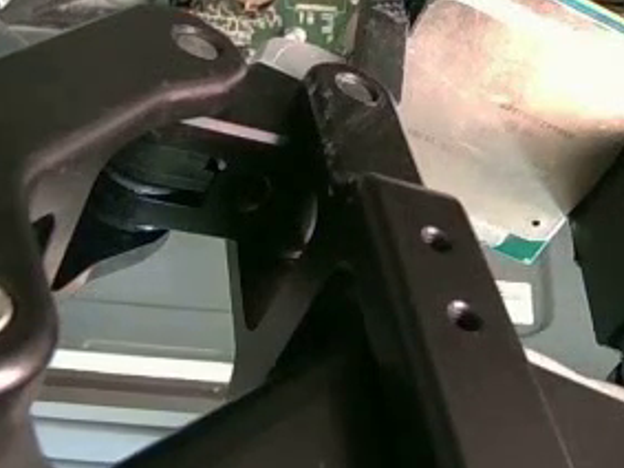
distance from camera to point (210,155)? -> That's 110 millimetres.
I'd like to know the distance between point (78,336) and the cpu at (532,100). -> Approximately 139 millimetres.
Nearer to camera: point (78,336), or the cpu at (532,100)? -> It looks like the cpu at (532,100) is nearer.
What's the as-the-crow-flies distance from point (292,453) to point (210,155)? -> roughly 49 millimetres
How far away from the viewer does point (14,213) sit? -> Around 78 millimetres.
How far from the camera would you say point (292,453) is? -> The camera is 71 millimetres from point (292,453).
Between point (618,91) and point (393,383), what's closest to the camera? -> Pretty sure it's point (393,383).
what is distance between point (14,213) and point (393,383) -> Best guess: 35 millimetres.
